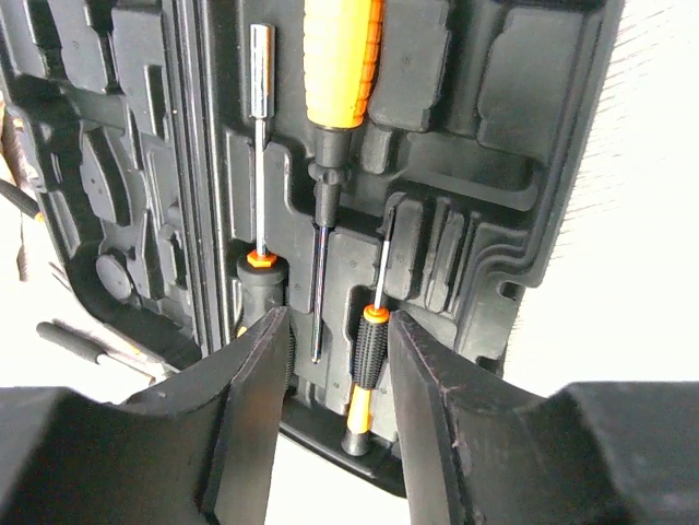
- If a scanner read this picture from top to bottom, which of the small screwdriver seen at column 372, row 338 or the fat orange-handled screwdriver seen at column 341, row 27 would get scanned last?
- the small screwdriver
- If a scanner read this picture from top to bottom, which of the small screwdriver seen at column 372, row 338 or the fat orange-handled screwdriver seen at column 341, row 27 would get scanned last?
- the small screwdriver
